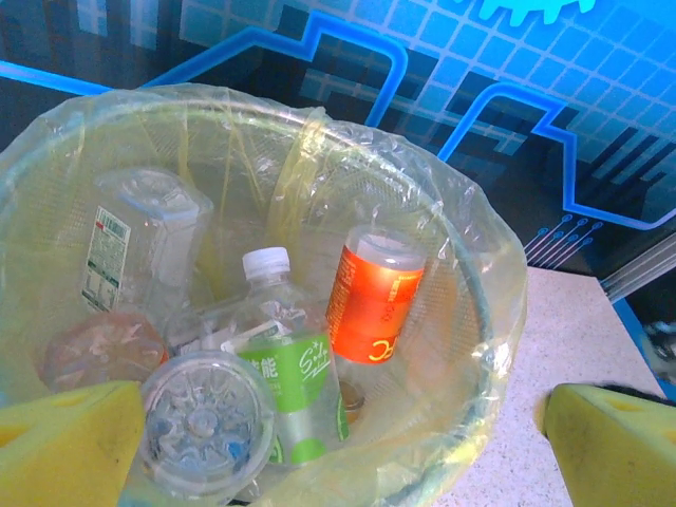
The orange-labelled bottle near <381, 266> is not as close as the white cap near <266, 261> to which side edge of the photo, left or right? left
Passing an item from the spot of the orange-labelled bottle near <381, 266> to the spot of the white cap near <266, 261>, which image direction does it move: left or right? left
